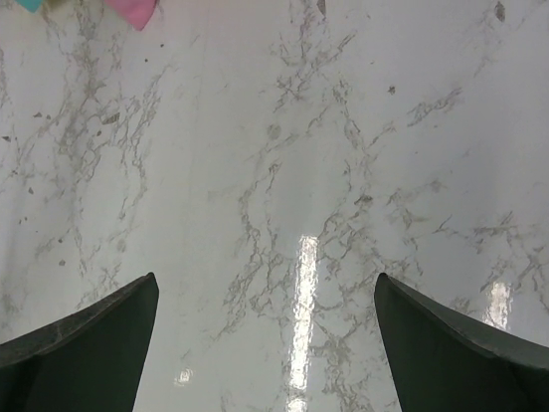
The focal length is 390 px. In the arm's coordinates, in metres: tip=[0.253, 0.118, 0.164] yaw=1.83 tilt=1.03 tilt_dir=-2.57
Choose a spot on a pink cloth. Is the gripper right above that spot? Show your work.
Pink cloth: pixel (135, 12)
Where the gripper would land: (360, 276)
Gap right in the picture ≈ -0.212 m
Gap up in the picture ≈ 0.259 m
Picture right, in the arm's axes = (cos(yaw), sin(yaw)) = (cos(1.83), sin(1.83)) = (-0.256, 0.967)
Picture up, in the arm's axes = (-sin(yaw), cos(yaw)) = (-0.967, -0.256)
Move = gap right × picture right + gap up × picture up = -0.212 × (-0.256, 0.967) + 0.259 × (-0.967, -0.256) = (-0.196, -0.271) m
New position = tip + move = (0.253, 0.118) + (-0.196, -0.271) = (0.057, -0.153) m
Distance to move = √((-0.196)² + (-0.271)²) = 0.334 m
Lined up (within 0.02 m)? 0.334 ≥ 0.02, so no
